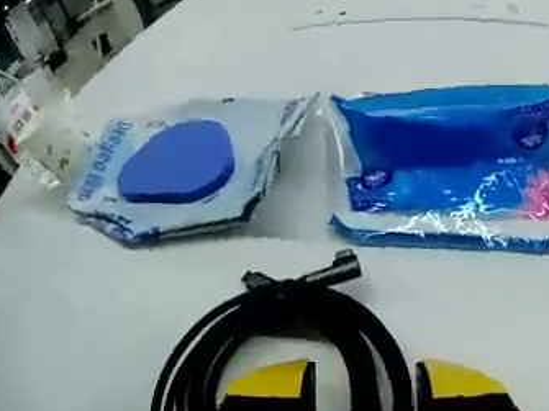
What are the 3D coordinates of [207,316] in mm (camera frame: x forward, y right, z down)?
(155, -33, 51)

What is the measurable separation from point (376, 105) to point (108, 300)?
0.632ft

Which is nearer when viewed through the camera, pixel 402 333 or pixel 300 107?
pixel 402 333

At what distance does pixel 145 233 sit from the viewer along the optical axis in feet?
0.691

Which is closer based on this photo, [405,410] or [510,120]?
[405,410]

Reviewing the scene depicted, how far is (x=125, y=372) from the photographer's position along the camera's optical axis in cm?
16.2

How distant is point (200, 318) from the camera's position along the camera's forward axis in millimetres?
166

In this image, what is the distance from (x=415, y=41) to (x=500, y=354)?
263mm

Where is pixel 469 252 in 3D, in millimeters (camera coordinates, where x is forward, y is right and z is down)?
(135, 85, 21)

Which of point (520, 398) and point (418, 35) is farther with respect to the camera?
point (418, 35)

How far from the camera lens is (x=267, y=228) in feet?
0.610

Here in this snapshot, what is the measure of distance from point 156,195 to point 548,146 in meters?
0.234

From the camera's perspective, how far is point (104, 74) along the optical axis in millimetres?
553

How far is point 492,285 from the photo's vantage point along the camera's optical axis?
0.121m

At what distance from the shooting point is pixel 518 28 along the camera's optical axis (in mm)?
239

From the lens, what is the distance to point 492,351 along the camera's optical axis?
0.347 ft

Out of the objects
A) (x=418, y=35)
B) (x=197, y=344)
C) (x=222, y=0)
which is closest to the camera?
(x=197, y=344)

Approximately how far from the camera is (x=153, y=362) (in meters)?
0.160

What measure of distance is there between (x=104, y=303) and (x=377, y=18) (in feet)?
1.152

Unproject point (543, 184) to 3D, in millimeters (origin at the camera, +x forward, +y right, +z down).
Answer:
(130, 127, -12)

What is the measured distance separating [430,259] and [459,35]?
0.760ft

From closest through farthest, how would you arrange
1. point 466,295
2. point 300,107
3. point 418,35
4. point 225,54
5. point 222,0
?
point 466,295, point 300,107, point 418,35, point 225,54, point 222,0

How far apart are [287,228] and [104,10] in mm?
4959
